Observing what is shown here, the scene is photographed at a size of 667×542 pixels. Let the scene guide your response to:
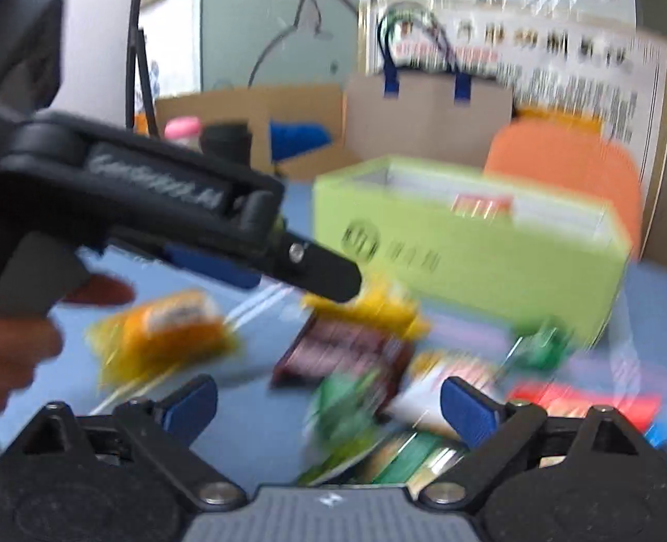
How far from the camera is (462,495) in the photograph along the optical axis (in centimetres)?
5.4

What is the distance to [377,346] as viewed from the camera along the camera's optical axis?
0.25 metres

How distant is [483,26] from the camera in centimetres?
89.5

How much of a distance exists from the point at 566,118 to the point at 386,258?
2.937 ft

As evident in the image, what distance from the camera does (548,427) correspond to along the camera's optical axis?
8.0 centimetres

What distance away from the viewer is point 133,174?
0.09 metres

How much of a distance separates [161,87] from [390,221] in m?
1.96

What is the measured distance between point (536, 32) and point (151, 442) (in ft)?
3.92

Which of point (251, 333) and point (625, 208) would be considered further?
point (625, 208)

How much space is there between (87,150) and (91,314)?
0.29 meters

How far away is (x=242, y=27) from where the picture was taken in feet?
4.44

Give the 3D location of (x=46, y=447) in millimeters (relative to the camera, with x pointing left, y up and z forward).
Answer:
(65, -39, 63)

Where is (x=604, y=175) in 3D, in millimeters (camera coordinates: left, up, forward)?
(-546, 200, 625)

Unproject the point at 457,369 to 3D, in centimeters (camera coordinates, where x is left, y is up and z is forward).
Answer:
(-7.1, -5.6, 20.9)

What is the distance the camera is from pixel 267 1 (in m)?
1.25

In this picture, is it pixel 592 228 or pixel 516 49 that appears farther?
pixel 516 49

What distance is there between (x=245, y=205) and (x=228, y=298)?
0.846 feet

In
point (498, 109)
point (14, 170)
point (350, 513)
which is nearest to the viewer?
point (350, 513)

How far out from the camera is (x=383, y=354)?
0.789 ft

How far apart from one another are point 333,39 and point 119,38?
75.5 cm

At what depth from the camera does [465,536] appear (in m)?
0.04

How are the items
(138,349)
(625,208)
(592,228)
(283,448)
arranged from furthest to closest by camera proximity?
(625,208), (592,228), (138,349), (283,448)

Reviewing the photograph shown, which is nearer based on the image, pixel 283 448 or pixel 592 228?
pixel 283 448
